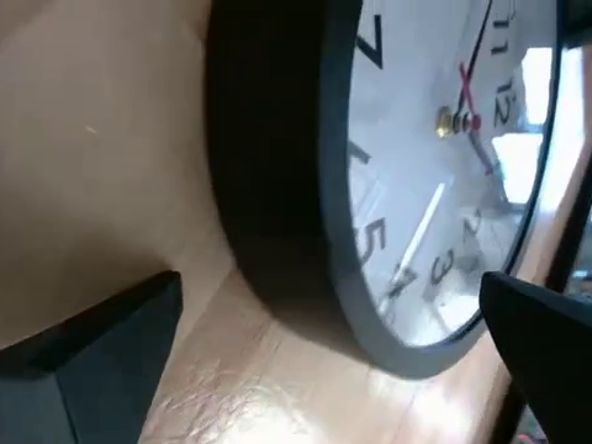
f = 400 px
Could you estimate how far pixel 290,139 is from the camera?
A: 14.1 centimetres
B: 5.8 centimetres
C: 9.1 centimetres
C
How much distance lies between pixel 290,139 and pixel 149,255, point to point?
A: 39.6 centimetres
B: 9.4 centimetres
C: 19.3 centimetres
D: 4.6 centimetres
D
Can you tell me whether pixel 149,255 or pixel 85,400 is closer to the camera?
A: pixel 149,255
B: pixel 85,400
B
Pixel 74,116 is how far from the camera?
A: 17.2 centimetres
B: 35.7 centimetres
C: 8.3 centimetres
C
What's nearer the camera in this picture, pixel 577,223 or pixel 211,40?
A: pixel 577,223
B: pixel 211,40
B
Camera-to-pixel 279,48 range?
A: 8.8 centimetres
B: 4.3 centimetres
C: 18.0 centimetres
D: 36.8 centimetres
A
